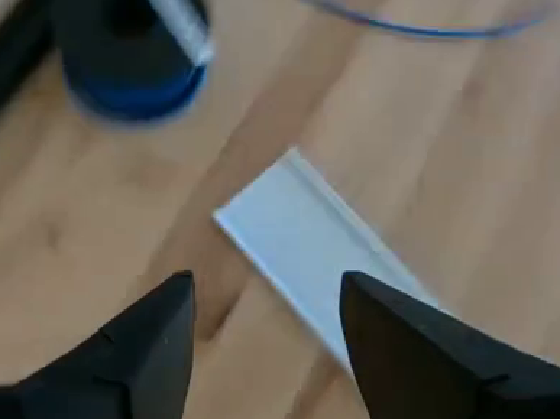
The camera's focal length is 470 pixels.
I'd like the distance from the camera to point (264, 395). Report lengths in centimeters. 20.4 cm, roughly.
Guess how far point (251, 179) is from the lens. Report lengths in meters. Roughly 0.221 m from the viewpoint.
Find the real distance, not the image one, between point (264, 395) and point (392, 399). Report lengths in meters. Around 0.132 m, point to point.
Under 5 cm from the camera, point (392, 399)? No.
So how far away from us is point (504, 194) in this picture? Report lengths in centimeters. Around 24.7 cm.
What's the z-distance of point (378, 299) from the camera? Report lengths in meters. 0.090 m from the camera.
